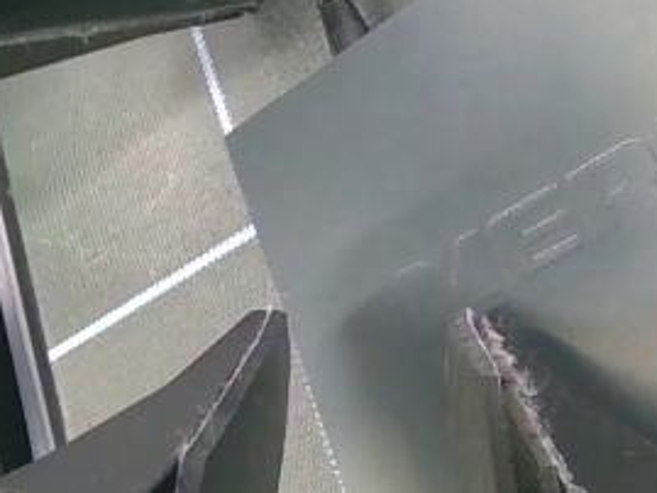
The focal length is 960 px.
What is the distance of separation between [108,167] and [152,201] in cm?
1.9

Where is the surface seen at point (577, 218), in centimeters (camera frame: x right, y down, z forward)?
(3.8, -0.4, 14.5)

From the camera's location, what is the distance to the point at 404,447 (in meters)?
0.158

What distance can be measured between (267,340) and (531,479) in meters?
0.052

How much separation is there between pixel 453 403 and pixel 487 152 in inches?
1.62

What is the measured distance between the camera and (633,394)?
0.137m

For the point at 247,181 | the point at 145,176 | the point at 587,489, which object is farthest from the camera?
the point at 145,176

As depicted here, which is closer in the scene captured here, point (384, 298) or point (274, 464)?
point (274, 464)

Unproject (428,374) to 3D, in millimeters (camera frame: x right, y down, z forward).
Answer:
(17, 21, 156)

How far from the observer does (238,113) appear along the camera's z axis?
8.71 inches

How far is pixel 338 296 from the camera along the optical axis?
16.9 cm

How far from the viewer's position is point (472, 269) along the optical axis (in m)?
0.155

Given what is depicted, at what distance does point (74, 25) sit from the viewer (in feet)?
0.616

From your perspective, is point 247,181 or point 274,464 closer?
point 274,464

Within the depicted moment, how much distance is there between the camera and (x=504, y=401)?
106 mm

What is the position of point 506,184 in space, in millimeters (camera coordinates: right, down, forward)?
(29, -10, 153)

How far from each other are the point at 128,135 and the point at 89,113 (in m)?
0.017

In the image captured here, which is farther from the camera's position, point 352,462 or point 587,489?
point 352,462

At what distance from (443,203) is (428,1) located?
38 millimetres

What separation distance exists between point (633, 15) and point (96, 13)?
0.105 metres

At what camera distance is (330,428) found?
0.544 feet

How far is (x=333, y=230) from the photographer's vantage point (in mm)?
172

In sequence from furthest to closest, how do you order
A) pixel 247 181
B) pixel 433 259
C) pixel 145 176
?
pixel 145 176 > pixel 247 181 > pixel 433 259
